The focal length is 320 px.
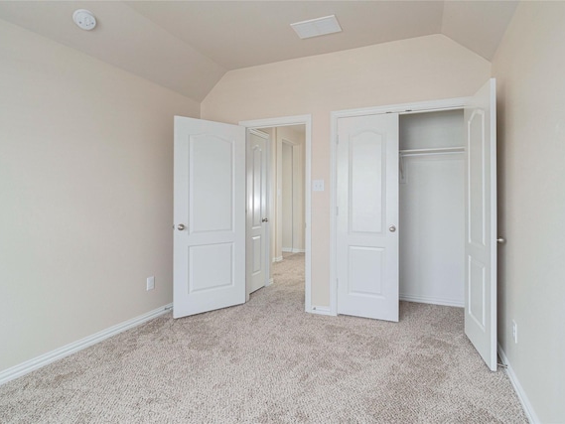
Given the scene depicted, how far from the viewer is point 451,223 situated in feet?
11.0

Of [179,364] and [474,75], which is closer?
[179,364]

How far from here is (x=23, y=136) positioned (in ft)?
7.08

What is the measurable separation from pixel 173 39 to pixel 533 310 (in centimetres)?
326

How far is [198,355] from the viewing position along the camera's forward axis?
2.32m

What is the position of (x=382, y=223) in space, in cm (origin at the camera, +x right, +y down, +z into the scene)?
(94, 11, 292)

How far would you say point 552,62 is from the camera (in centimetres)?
136

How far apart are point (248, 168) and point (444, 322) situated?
8.49 feet

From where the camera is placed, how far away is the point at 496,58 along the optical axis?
233 centimetres

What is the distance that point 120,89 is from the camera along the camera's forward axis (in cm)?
281

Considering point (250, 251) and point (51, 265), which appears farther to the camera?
point (250, 251)

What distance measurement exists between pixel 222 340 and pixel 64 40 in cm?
256

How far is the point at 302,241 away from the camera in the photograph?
7.14 m

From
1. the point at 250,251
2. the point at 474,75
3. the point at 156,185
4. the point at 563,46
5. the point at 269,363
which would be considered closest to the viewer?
the point at 563,46

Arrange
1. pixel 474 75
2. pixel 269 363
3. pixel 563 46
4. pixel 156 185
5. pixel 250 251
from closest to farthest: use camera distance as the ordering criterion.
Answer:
pixel 563 46 → pixel 269 363 → pixel 474 75 → pixel 156 185 → pixel 250 251

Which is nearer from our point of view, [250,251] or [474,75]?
[474,75]

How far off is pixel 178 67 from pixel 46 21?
43.3 inches

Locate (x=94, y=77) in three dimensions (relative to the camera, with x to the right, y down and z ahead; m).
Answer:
(-1.51, -1.08, 2.60)

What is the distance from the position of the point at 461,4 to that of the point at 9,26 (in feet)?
9.75

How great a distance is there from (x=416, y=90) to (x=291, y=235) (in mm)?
4865

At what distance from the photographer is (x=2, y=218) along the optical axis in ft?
6.77

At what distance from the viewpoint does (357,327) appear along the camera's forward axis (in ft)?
9.19

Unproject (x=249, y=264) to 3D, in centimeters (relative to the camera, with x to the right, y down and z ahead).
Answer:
(-38, 62, 375)
